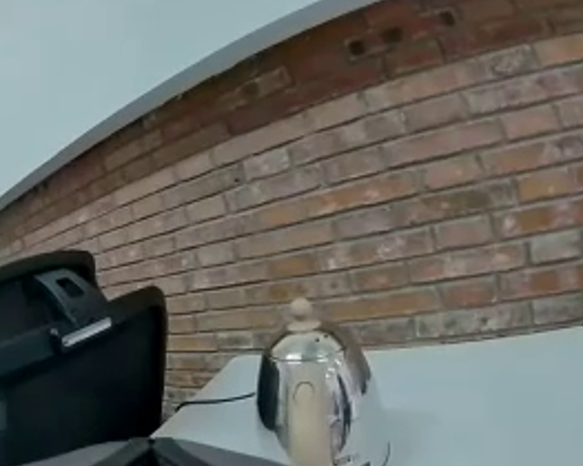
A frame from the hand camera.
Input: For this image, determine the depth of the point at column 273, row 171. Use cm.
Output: I'd estimate 80.5 cm.
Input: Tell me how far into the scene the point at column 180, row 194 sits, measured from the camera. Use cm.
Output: Maybe 87.8 cm.
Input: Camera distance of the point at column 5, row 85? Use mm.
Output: 864 mm from the camera.
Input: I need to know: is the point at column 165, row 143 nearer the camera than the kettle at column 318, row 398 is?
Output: no
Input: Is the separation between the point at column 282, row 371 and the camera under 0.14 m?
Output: no
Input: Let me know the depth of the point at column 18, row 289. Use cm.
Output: Close to 39.2 cm.
